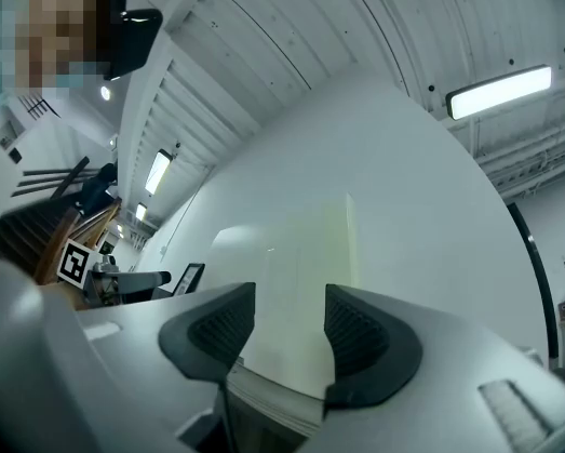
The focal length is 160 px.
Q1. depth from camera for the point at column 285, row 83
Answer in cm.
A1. 106.6 centimeters

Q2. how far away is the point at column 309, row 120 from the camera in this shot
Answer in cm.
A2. 68.8 centimeters

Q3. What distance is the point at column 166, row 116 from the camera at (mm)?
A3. 1466 millimeters

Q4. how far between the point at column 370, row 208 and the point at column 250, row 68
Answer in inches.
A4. 60.3 inches

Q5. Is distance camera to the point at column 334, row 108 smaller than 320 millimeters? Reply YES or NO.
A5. NO

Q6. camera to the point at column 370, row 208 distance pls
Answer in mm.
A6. 269 millimeters

